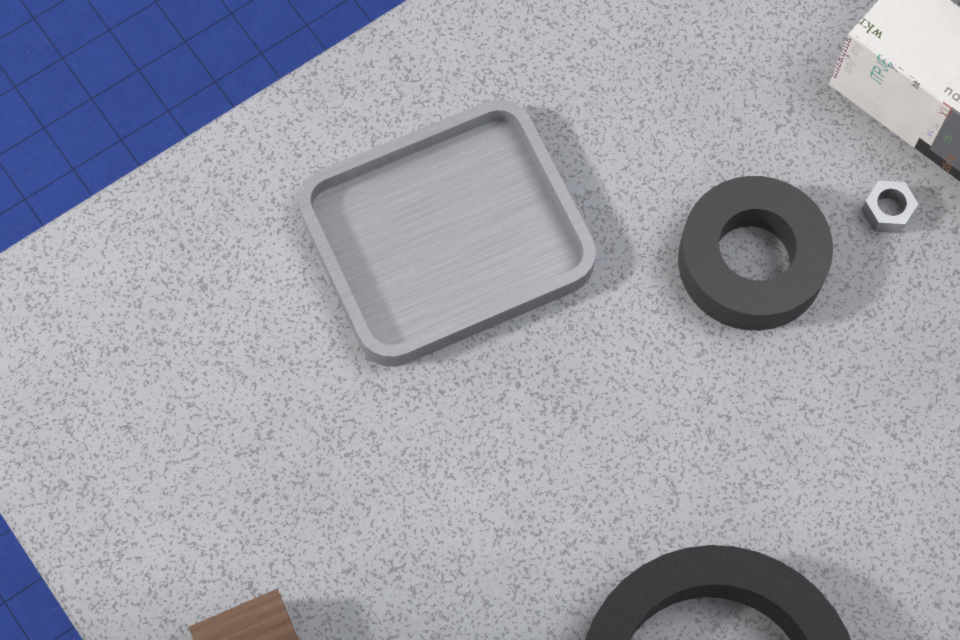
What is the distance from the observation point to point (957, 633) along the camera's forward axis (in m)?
0.778

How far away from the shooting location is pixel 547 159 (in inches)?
32.75

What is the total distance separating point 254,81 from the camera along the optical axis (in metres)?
1.773

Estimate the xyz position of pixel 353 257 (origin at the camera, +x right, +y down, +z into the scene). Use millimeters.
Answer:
(-53, -26, 827)

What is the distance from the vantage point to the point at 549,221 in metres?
0.833

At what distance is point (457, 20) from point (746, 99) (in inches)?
5.17

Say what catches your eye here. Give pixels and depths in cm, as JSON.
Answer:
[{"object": "tray", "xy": [446, 232], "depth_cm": 83.1}]

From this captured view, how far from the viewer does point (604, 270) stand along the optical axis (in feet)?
2.720

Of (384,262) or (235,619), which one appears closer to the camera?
(235,619)

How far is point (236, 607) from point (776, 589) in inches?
8.16

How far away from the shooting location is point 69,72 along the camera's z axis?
177.4cm

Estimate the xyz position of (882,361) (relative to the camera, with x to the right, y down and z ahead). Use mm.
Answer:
(167, 17, 816)

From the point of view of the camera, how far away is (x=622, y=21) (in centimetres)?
87.0

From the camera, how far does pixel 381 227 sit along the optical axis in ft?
2.728

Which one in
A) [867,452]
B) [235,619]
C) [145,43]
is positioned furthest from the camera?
[145,43]

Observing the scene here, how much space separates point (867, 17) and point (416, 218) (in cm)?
20.5

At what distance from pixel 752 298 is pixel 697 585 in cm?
12.3

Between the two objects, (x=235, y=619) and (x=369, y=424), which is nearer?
(x=235, y=619)
